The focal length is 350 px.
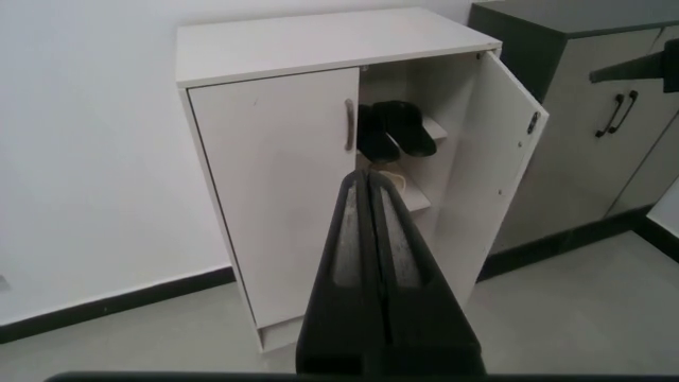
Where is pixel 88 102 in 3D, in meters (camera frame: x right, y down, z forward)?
(-0.467, -0.172, 0.645)

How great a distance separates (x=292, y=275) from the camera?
2.383 ft

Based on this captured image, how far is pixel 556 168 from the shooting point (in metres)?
0.825

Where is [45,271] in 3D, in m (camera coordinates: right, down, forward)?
(-0.711, 0.185, 0.836)

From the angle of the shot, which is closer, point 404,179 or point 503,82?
point 503,82

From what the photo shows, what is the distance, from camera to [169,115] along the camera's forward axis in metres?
0.706

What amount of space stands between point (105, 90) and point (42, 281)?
0.547m

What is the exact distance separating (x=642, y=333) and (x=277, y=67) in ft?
4.254

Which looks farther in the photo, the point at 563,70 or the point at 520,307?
the point at 520,307

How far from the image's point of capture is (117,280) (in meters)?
0.927

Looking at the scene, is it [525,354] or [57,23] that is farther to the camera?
[525,354]

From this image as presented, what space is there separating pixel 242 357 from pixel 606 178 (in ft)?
3.662

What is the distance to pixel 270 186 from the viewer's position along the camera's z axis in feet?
1.830

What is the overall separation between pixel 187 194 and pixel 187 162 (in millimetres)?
91

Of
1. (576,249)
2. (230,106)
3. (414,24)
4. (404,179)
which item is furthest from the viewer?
(576,249)

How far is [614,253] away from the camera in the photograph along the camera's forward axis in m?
1.230

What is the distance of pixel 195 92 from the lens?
1.399 feet

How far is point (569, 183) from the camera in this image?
900mm

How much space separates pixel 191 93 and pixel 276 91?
106mm

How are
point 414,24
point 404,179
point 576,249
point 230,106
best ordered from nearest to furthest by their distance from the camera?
point 230,106
point 414,24
point 404,179
point 576,249

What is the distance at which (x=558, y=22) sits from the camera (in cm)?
65.3

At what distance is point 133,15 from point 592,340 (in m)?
1.381

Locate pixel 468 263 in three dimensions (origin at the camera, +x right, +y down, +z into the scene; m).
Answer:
(0.293, 0.156, 0.787)
